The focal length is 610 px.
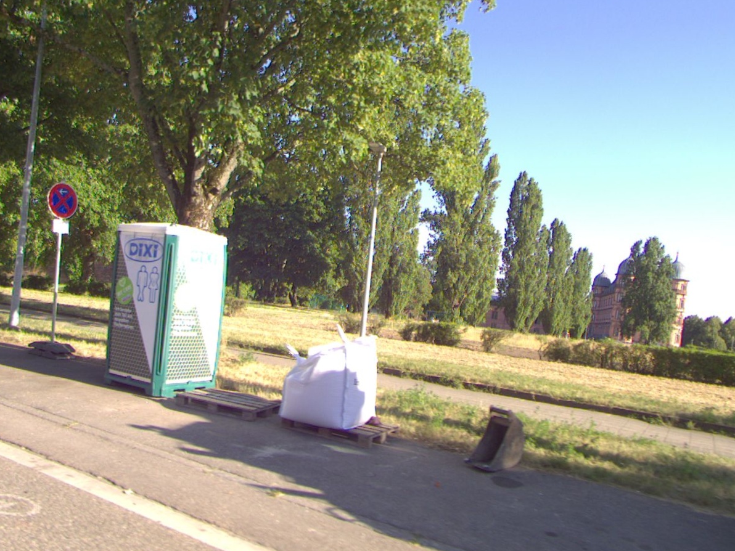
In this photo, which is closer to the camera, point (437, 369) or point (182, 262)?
point (182, 262)

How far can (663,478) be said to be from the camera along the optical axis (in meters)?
6.71

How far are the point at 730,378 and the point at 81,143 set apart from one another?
61.5ft

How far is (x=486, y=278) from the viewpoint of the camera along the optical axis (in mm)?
80093

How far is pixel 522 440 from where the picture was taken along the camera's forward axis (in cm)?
665

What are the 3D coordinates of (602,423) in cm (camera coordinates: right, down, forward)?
(368, 224, 971)

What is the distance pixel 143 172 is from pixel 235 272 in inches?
2024

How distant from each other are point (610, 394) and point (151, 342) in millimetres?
8458

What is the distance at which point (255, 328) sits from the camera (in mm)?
19333

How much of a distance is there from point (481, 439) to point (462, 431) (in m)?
0.35

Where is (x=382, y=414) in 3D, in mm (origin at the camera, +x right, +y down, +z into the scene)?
(203, 1806, 8142)

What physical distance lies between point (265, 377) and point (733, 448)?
274 inches

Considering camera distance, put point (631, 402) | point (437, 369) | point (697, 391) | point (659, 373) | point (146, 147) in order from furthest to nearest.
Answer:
point (659, 373) → point (697, 391) → point (437, 369) → point (146, 147) → point (631, 402)

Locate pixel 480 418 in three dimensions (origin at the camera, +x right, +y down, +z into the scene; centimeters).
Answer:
(153, 189, 834)

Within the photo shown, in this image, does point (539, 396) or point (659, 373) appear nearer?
point (539, 396)

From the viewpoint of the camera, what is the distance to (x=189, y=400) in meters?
7.81

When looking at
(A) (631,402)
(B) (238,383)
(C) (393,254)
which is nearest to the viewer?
(B) (238,383)

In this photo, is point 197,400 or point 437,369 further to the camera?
point 437,369

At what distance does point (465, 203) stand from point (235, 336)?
677 cm

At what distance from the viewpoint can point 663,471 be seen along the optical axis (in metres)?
6.85

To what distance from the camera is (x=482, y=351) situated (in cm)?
1885

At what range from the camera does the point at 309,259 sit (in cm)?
6027

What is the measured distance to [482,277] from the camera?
79571 mm
